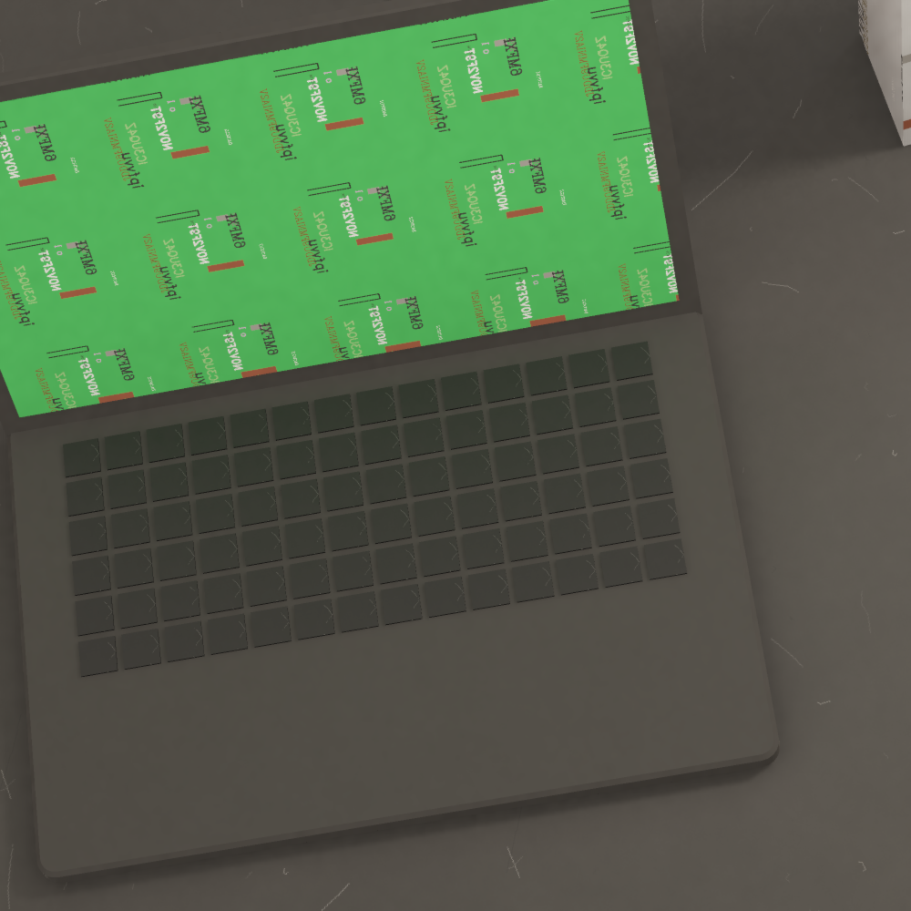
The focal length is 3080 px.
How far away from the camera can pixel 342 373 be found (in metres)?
1.36

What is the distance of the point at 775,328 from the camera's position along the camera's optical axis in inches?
53.36

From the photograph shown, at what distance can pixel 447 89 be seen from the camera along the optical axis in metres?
1.25

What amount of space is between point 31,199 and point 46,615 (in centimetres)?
18.5

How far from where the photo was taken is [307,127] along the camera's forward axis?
49.60 inches

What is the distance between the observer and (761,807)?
1.27 meters

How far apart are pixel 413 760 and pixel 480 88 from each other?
0.917ft

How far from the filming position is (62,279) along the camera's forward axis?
4.296ft

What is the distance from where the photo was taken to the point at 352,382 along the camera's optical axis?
1.36 metres

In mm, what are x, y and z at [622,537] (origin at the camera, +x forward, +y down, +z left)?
(1311, 35, -71)

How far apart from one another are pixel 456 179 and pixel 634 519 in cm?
16.4

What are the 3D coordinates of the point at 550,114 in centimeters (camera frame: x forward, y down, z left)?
(126.4, -14.0, -3.9)

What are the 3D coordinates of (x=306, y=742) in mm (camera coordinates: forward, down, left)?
(1294, 121, 63)

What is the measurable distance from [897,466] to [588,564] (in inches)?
5.52

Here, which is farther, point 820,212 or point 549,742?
point 820,212

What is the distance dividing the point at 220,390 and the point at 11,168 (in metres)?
0.15

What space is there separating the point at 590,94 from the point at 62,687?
339 millimetres

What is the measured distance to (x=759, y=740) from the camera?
4.156 feet

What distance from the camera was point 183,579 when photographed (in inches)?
52.47
